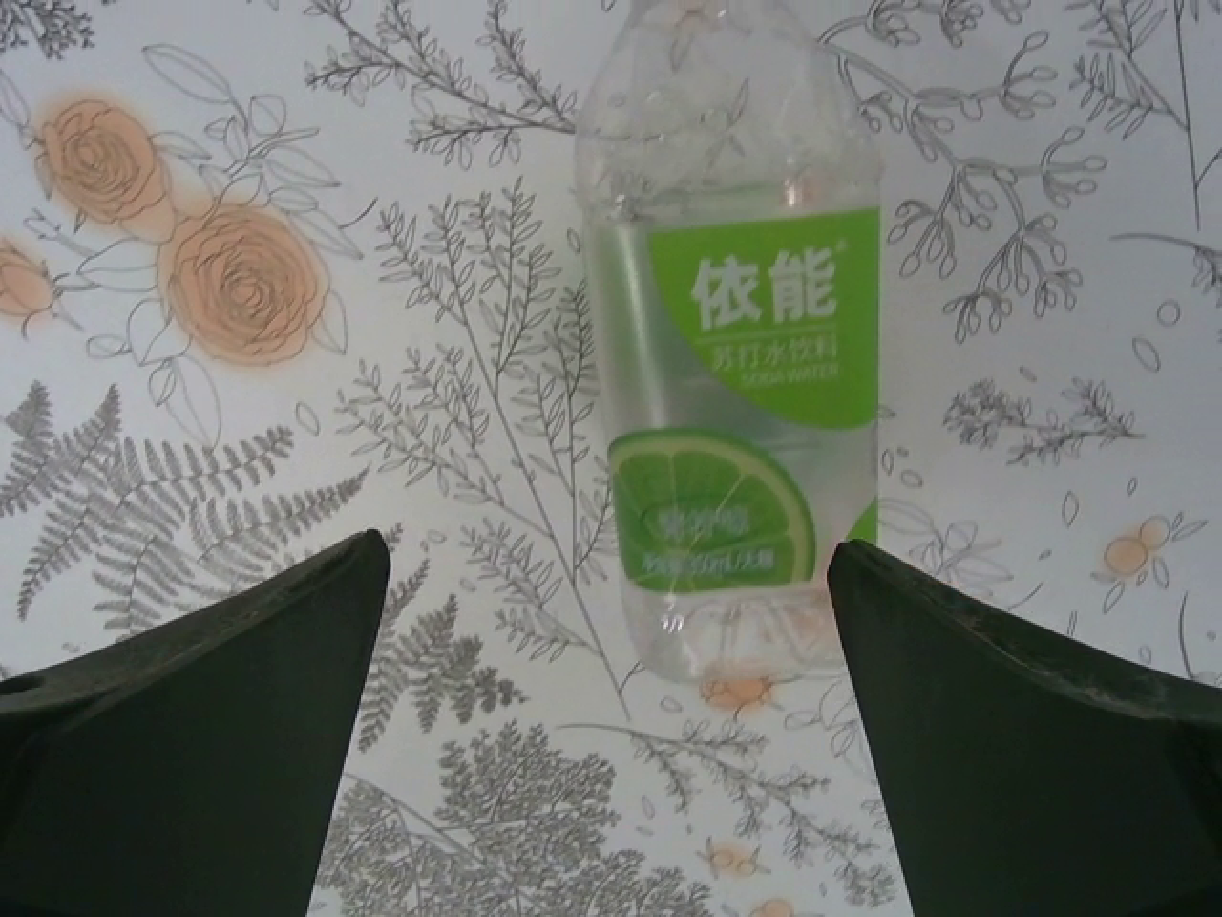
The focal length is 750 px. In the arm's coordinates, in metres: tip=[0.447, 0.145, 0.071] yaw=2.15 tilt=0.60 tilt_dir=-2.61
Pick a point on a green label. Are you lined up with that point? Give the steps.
Green label: pixel (774, 297)
Going straight down, the gripper lands at: (605, 533)
Error right in the picture ≈ 0.030 m
Error up in the picture ≈ 0.050 m
Picture right, in the arm's axes = (cos(yaw), sin(yaw)) = (cos(2.15), sin(2.15)) = (-0.547, 0.837)
Picture up, in the arm's axes = (-sin(yaw), cos(yaw)) = (-0.837, -0.547)
Move = error right × picture right + error up × picture up = 0.030 × (-0.547, 0.837) + 0.050 × (-0.837, -0.547) = (-0.058, -0.002) m
Goal = tip + move = (0.447, 0.145) + (-0.058, -0.002) = (0.389, 0.143) m
Length of the move = √((-0.058)² + (-0.002)²) = 0.058 m
Lined up (within 0.02 m)? 0.058 ≥ 0.02, so no
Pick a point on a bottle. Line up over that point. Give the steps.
Bottle: pixel (732, 170)
Going straight down, the gripper lands at: (605, 533)
Error right in the picture ≈ 0.031 m
Error up in the picture ≈ 0.077 m
Picture right, in the arm's axes = (cos(yaw), sin(yaw)) = (cos(2.15), sin(2.15)) = (-0.547, 0.837)
Picture up, in the arm's axes = (-sin(yaw), cos(yaw)) = (-0.837, -0.547)
Move = error right × picture right + error up × picture up = 0.031 × (-0.547, 0.837) + 0.077 × (-0.837, -0.547) = (-0.081, -0.016) m
Goal = tip + move = (0.447, 0.145) + (-0.081, -0.016) = (0.366, 0.129) m
Length of the move = √((-0.081)² + (-0.016)²) = 0.083 m
Lined up already (within 0.02 m)? 0.083 ≥ 0.02, so no
